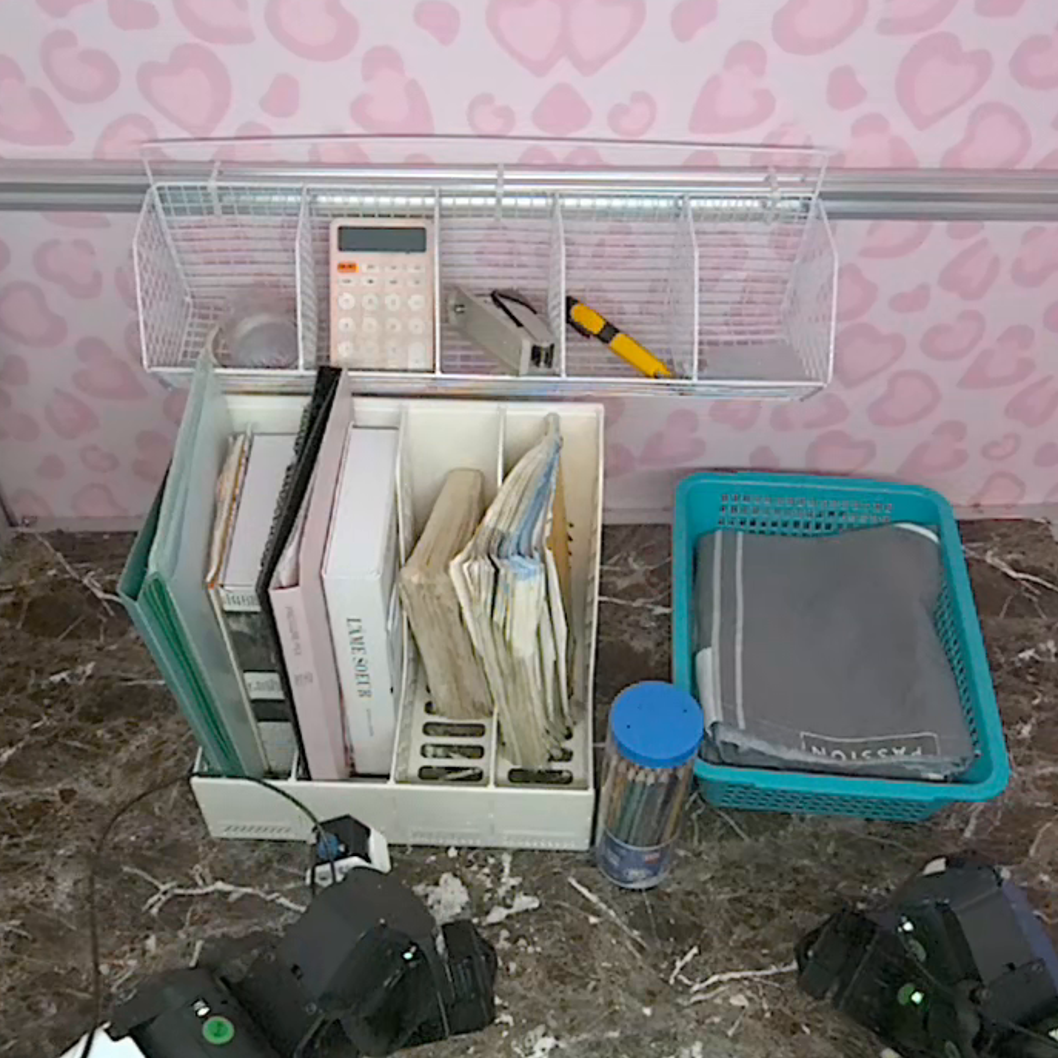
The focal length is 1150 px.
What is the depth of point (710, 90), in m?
0.934
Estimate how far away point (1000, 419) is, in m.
1.184
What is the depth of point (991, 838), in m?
0.992
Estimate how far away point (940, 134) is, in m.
0.959
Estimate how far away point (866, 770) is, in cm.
96.4
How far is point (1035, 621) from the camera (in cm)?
114.3
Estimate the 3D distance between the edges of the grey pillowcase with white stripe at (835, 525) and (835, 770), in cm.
27.0
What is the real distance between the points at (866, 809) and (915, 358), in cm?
45.2
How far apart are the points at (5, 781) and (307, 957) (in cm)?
55.4
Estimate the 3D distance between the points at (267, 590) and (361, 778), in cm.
30.4
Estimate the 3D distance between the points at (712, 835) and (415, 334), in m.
0.497
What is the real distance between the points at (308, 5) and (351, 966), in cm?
71.7
